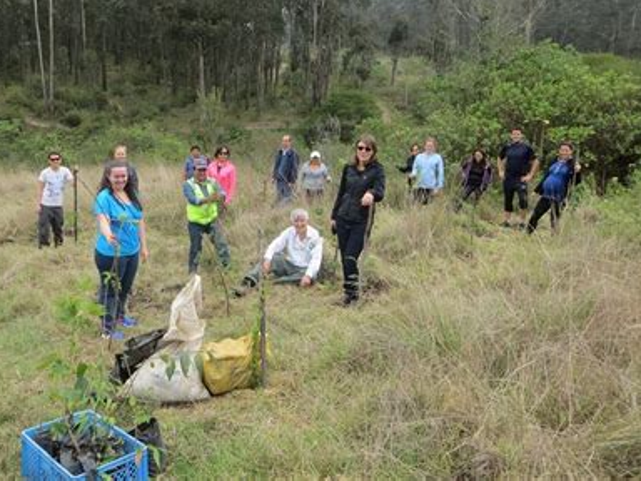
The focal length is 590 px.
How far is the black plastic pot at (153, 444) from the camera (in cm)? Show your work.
Edges: (137, 424), (161, 472)
Actual size ≈ 27.6 cm
Apparent size = √((161 - 137)² + (472 - 424)²) = 54 px
Distance = focal length × actual size / apparent size = 590 × 27.6 / 54 = 301.6 cm
